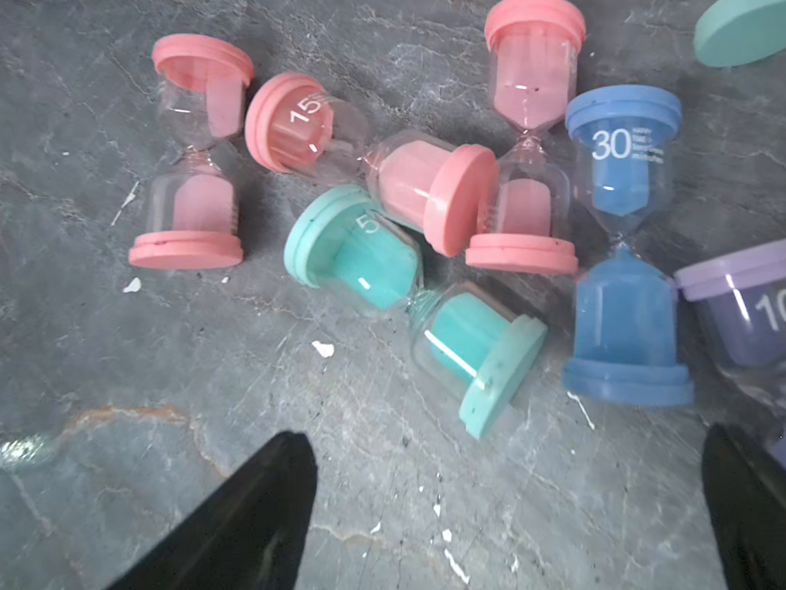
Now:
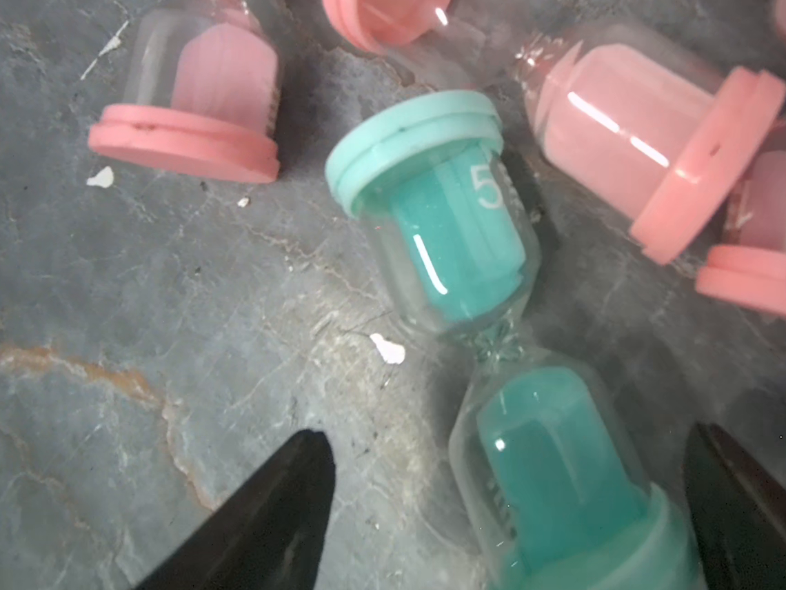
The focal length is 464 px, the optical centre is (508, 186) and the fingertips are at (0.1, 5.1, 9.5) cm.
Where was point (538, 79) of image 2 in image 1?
[372, 169]
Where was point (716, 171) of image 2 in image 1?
[450, 201]
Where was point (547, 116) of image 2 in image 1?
[377, 188]
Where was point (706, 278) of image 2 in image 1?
[467, 255]
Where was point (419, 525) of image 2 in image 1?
[354, 450]
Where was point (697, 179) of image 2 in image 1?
[444, 206]
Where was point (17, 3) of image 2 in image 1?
[63, 184]
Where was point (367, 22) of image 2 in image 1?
[278, 159]
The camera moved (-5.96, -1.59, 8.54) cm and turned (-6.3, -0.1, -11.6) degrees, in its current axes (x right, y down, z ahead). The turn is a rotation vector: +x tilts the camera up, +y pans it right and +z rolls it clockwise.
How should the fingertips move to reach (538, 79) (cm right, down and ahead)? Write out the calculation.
In image 1: (372, 169)
Lens distortion: small
With the camera's turn undone = (372, 169) rotated by (6.3, 0.1, 11.6) degrees = (383, 90)
Shift in x = 383 - 538 = -155 px
Pixels from centre = 383 - 508 = -125 px
Depth = (focal length * move right - pixels from centre * move ahead) / shift = (464 * (-5.96) - (-125) * 8.54) / (-155) = (-2765.44 - (-1067.5)) / (-155) = -1697.94 / (-155) = 11.0 cm
Right of the camera = (x - centre x) * depth / focal length = (538 - 508) * 11.0 / 464 = 0.7 cm
Down from the camera = (y - centre y) * depth / focal length = (79 - 186) * 11.0 / 464 = -2.5 cm
From the fingertips = (right, down, depth) - fingertips = (0.7, -2.5, 11.0) - (0.1, 5.1, 9.5) = (0.6, -7.6, 1.5) cm
Is that point where the fingertips would close? no
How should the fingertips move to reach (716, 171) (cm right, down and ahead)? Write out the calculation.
In image 1: (450, 201)
Lens distortion: small
With the camera's turn undone = (450, 201) rotated by (6.3, 0.1, 11.6) degrees = (454, 138)
Shift in x = 454 - 716 = -262 px
Pixels from centre = 454 - 508 = -54 px
Depth = (focal length * move right - pixels from centre * move ahead) / shift = (464 * (-5.96) - (-54) * 8.54) / (-262) = (-2765.44 - (-461.16)) / (-262) = -2304.28 / (-262) = 8.8 cm
Right of the camera = (x - centre x) * depth / focal length = (716 - 508) * 8.8 / 464 = 3.9 cm
Down from the camera = (y - centre y) * depth / focal length = (171 - 186) * 8.8 / 464 = -0.3 cm
From the fingertips = (right, down, depth) - fingertips = (3.9, -0.3, 8.8) - (0.1, 5.1, 9.5) = (3.8, -5.4, -0.7) cm
Is that point where the fingertips would close? no
